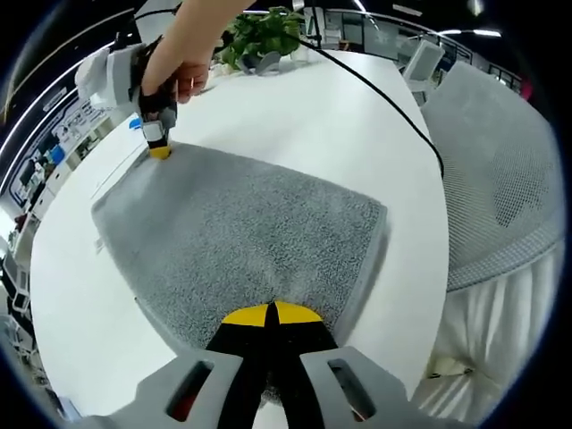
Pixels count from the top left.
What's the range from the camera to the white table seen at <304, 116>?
28.0 centimetres.
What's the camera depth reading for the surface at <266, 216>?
14.9 centimetres or so.
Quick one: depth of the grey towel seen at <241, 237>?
The camera is 14.1 centimetres from the grey towel seen at <241, 237>.
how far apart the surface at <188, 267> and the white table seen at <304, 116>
About 27.7 centimetres.
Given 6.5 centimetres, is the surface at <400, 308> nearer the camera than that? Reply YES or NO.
NO
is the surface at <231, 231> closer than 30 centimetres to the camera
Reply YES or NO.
YES
